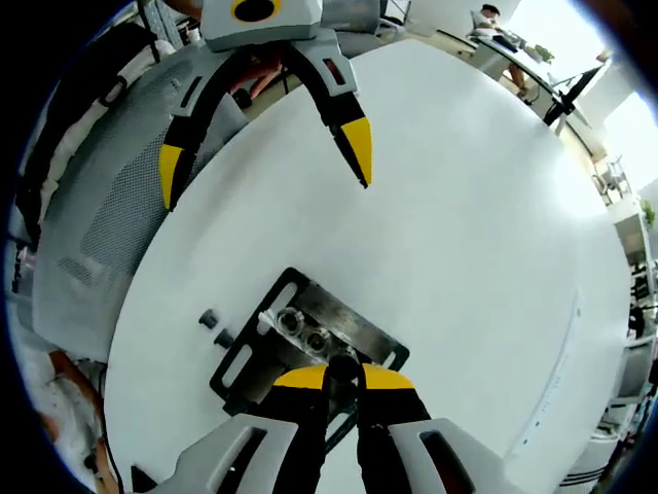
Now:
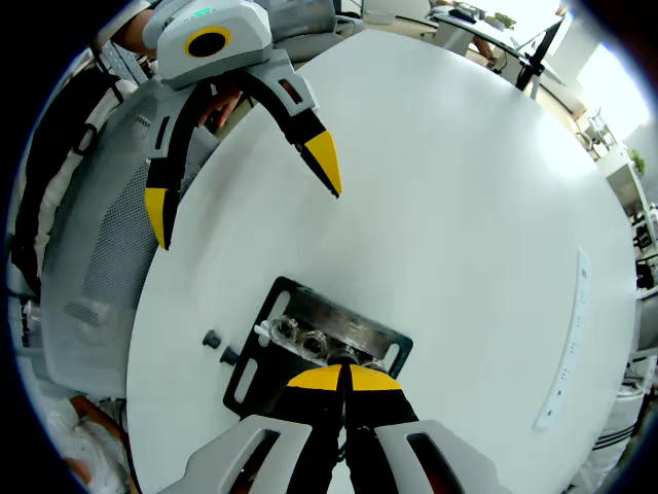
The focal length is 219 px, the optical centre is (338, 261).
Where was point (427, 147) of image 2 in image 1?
[451, 165]
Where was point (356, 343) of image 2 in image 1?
[359, 345]
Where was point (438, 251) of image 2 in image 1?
[446, 268]
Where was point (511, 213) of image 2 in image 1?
[519, 243]
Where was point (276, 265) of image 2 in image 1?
[284, 254]
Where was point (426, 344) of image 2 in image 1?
[421, 355]
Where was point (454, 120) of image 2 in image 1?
[480, 143]
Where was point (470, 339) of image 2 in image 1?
[462, 356]
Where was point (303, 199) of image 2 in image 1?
[324, 193]
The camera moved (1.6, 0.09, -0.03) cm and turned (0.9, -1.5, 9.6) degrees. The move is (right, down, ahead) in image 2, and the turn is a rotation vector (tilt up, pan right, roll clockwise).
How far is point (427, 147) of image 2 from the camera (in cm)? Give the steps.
Match in image 1: (451, 165)
Lens distortion: too large to triangulate
Estimated depth: about 23.3 cm
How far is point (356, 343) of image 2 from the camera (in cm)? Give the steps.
Match in image 1: (359, 345)
Lens distortion: small
With the camera's turn undone = (359, 345) rotated by (-0.9, 1.5, -9.6) degrees = (379, 344)
Parallax in x = 379 - 356 = 23 px
Pixels from centre = 379 - 338 = 41 px
Depth = (focal length * move right - pixels from centre * move ahead) / parallax = (219 * 1.6 - 41 * (-0.03)) / 23 = (350.4 - (-1.23)) / 23 = 351.63 / 23 = 15.3 cm
